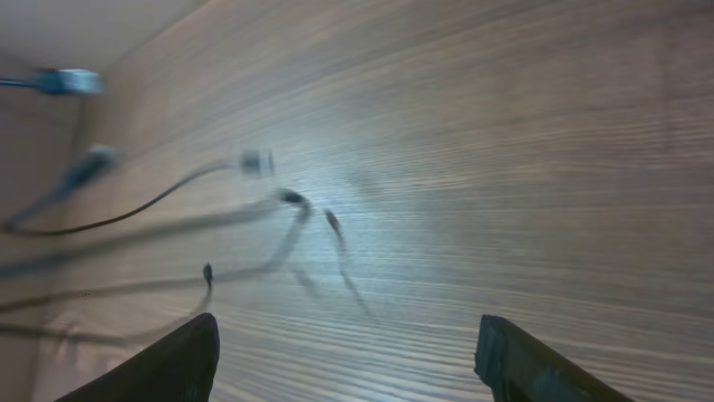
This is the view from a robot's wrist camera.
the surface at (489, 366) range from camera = 0.091 m
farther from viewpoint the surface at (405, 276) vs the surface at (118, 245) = The surface at (118, 245)
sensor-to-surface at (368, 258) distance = 0.359 m
